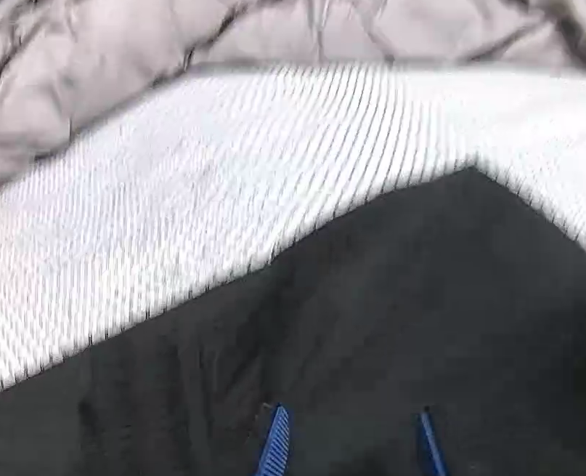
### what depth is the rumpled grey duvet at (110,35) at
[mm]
520 millimetres

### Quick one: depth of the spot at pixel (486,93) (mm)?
456 millimetres

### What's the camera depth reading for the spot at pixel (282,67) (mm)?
547 millimetres

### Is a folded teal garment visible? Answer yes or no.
no

